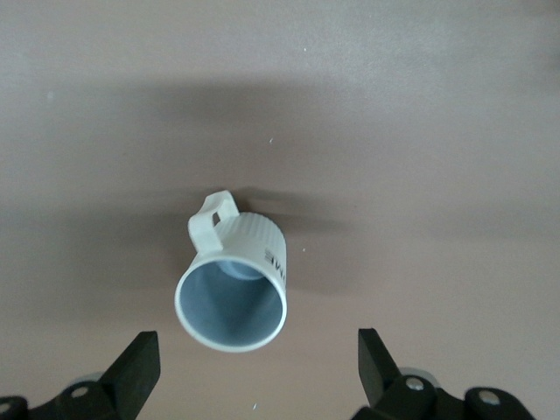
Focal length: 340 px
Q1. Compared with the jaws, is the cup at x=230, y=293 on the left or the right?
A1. Left.

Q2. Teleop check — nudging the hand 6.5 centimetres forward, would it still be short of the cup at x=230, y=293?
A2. Yes.

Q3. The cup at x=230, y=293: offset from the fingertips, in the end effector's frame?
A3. 3.7 centimetres to the left, 3.6 centimetres down, 15.5 centimetres forward.

